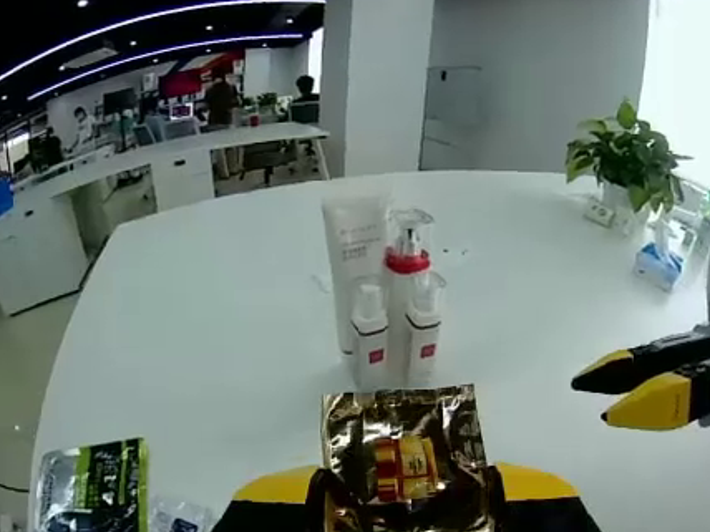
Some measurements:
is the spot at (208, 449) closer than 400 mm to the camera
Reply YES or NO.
YES
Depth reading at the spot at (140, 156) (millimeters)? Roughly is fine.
2148
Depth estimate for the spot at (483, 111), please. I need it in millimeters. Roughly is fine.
2825
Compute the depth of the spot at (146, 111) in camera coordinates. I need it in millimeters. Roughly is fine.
3608
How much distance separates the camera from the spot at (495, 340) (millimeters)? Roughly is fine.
402
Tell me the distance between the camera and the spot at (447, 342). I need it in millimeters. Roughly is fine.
402
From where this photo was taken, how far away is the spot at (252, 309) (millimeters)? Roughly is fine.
472
